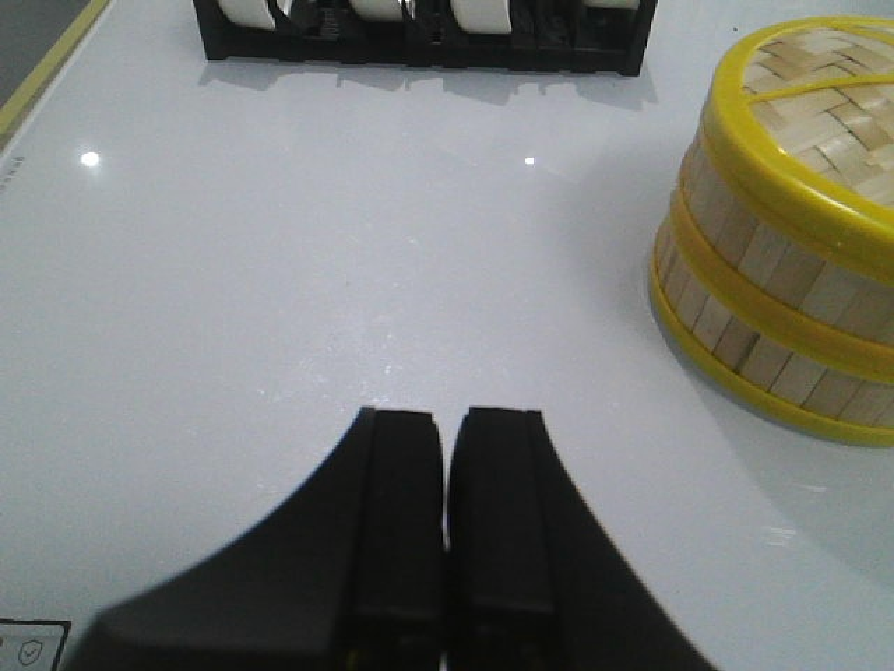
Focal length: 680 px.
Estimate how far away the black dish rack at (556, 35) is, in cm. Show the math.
Physical size: about 40.0 cm
Edge pixels: (203, 38), (647, 38)
Size in pixels = 647 - 203 = 444 px
Depth = focal length * physical size / size in pixels = 680 * 40.0 / 444 = 61.3 cm
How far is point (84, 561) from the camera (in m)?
0.33
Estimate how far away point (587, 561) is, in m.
0.08
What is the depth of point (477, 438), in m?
0.11
